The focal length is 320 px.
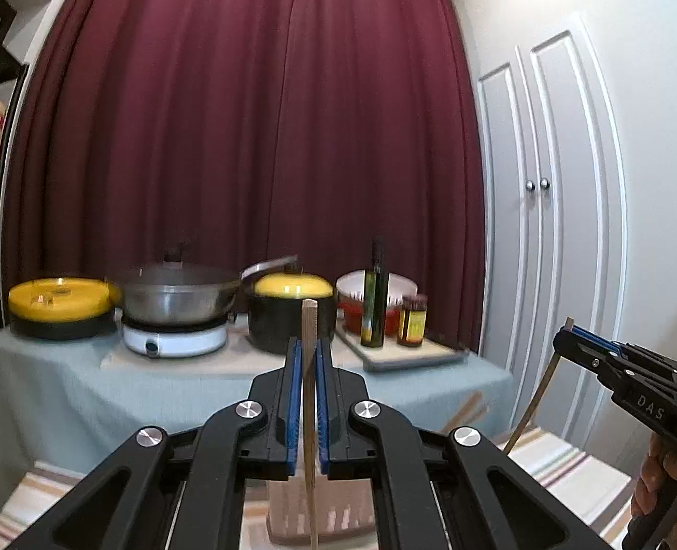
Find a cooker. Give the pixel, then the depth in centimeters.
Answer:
(175, 297), 55.1 centimeters

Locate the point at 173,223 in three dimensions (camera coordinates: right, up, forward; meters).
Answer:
(-0.539, 0.171, 0.942)

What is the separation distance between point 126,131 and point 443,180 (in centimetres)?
110.9

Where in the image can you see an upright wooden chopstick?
(311, 503)

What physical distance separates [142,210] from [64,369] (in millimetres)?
639

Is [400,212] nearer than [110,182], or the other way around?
[110,182]

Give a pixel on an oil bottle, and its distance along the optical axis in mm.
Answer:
(372,297), 747 mm

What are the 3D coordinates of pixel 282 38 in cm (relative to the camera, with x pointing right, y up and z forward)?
(-18.1, 84.8, 90.1)

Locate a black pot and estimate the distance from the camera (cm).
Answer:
(292, 317), 69.0 cm

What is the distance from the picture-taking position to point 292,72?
942 millimetres

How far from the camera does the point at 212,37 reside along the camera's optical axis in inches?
32.87

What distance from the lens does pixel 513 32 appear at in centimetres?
86.2

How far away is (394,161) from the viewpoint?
1100mm

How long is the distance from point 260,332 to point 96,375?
381 millimetres

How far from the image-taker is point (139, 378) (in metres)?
0.500

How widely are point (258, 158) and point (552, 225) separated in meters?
1.020

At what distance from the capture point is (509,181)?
1.066m

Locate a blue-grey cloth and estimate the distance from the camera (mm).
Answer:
(51,383), 395 mm

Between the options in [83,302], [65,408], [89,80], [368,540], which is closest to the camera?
[368,540]

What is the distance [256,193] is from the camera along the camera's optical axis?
1.030 m

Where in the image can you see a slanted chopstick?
(533, 400)

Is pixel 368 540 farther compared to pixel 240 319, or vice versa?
pixel 240 319

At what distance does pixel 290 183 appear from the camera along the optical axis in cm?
101.0
